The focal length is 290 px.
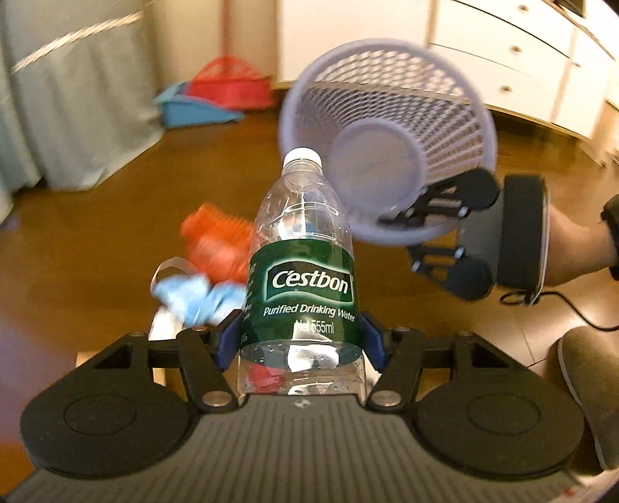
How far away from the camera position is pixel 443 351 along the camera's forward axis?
7.9 cm

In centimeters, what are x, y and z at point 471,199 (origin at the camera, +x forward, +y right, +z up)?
(22.4, 15.0, 4.3)

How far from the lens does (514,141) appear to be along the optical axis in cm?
78.6

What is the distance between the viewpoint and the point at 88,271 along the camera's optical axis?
37.3 cm

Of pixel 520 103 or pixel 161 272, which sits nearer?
pixel 161 272

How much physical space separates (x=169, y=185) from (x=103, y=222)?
0.519 feet

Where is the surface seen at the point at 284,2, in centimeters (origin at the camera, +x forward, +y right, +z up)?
(46.6, -4.5, 54.8)

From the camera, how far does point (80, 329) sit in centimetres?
30.0

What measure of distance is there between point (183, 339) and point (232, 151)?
23.84 inches

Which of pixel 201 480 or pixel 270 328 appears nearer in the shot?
pixel 201 480

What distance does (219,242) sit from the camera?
32.6cm

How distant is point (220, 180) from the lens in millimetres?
537

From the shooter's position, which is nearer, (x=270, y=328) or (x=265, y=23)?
(x=270, y=328)

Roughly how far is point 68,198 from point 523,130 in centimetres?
159.0

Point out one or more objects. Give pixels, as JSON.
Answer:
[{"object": "grey slipper", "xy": [592, 391]}, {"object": "basket", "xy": [387, 132]}, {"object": "clear water bottle", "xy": [304, 271]}, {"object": "bare forearm", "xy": [577, 248]}]

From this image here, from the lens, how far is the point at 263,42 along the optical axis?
0.726m

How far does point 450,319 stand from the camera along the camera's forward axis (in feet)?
1.084

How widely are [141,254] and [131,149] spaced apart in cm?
38.7
